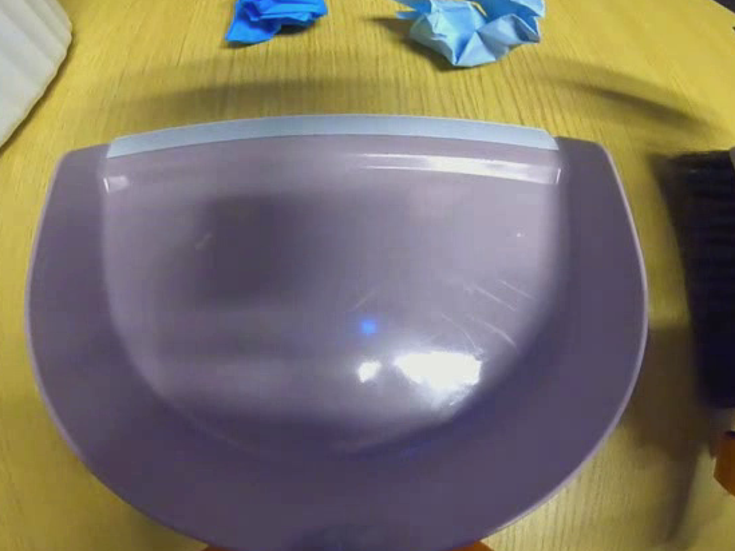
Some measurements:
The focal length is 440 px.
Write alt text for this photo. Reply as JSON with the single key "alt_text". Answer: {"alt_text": "A greyish-purple dustpan on a light wooden table, with crumpled blue pieces behind it and dark bristles at the right edge."}
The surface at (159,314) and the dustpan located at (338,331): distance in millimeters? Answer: 66 mm.
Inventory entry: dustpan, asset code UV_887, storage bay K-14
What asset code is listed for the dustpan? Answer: UV_887
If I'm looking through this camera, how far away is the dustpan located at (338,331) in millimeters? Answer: 148 mm.
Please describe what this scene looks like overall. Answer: A shiny greyish-purple dustpan with a pale front edge fills most of the view, lying on a yellowish wood-grain table. Crumpled blue scraps sit beyond its front edge, and something with dark bristles, like a brush, is partly visible on the right. Part of a white ridged object shows in the top left corner.
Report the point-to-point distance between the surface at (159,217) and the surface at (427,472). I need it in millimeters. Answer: 142 mm.
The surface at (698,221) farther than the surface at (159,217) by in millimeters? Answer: 35 mm.
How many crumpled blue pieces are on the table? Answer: Two
